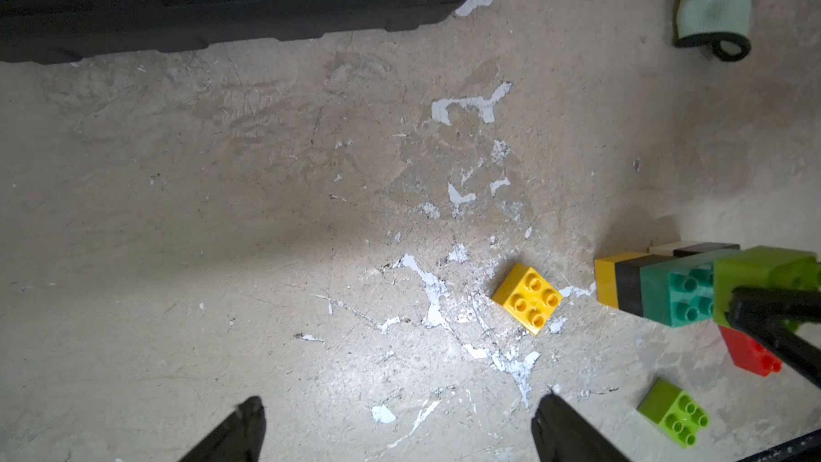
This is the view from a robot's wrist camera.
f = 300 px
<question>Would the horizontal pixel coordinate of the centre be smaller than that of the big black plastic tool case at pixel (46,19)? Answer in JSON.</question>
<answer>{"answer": "no"}</answer>
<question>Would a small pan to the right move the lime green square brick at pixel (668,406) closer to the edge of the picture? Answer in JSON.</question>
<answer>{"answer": "no"}</answer>
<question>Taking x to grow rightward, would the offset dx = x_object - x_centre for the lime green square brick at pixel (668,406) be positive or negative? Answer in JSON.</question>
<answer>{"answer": "positive"}</answer>
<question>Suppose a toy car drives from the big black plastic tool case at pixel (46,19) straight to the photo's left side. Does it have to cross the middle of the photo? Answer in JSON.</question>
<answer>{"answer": "no"}</answer>
